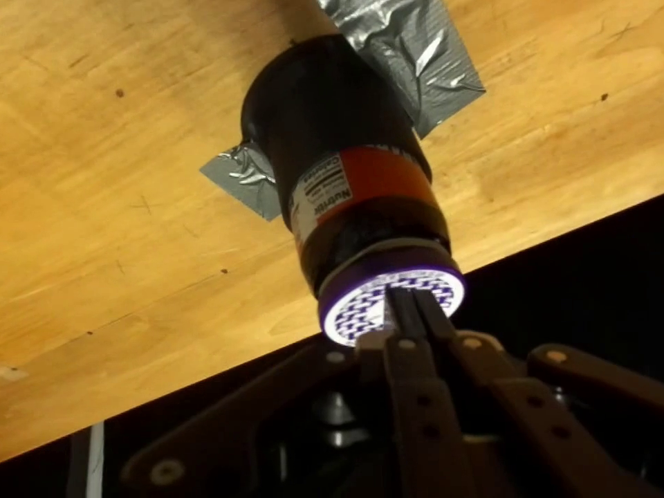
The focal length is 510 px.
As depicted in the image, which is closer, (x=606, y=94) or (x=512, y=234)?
(x=606, y=94)

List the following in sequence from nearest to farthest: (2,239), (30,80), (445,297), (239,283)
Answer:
(445,297)
(30,80)
(2,239)
(239,283)

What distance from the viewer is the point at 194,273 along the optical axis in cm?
39.4

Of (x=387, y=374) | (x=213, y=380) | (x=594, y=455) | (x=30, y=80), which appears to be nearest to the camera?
(x=594, y=455)

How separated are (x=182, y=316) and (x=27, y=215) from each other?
6.41 inches

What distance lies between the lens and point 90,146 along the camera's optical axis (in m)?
0.282

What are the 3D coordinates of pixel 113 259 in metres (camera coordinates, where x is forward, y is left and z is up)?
(0.360, 0.156, -0.007)

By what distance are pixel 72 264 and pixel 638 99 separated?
1.333 ft

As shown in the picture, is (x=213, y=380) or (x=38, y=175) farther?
(x=213, y=380)

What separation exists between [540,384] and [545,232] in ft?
1.265

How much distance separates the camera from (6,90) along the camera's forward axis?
0.246m

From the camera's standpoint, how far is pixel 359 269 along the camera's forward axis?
20.1 cm

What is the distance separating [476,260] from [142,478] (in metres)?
0.424

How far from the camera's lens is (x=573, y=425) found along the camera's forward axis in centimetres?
9.2

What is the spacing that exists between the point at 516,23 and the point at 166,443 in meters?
0.280

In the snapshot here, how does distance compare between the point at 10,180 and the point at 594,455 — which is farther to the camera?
the point at 10,180

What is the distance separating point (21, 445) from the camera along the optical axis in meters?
0.602

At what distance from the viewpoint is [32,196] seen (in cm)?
30.0

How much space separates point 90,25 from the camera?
231 millimetres

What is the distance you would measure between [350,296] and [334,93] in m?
0.108

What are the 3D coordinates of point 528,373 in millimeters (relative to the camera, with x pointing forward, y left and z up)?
(123, -47, -30)

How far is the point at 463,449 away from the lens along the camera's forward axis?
85 millimetres

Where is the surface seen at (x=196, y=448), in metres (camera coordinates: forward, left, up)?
(0.089, 0.024, -0.035)
